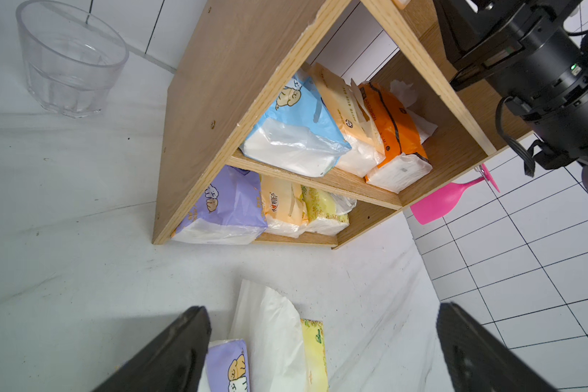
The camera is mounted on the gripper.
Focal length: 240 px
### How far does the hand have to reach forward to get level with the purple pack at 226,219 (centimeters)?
16.9 centimeters

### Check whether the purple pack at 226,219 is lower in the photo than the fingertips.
No

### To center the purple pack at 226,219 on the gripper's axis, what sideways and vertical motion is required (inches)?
Left: 4.1 inches, then down: 3.3 inches

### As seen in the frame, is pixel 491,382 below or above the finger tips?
Below

